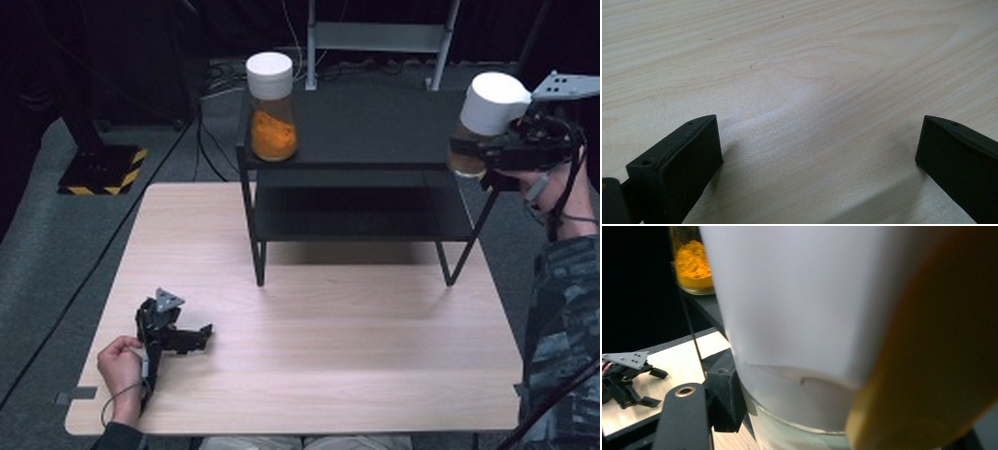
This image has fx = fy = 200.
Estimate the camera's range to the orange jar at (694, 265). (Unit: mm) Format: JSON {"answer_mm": 261}
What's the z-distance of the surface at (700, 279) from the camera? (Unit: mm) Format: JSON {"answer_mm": 265}
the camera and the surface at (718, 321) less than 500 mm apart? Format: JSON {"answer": true}
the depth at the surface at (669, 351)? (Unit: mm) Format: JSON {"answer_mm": 672}
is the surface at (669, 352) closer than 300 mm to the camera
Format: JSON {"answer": false}
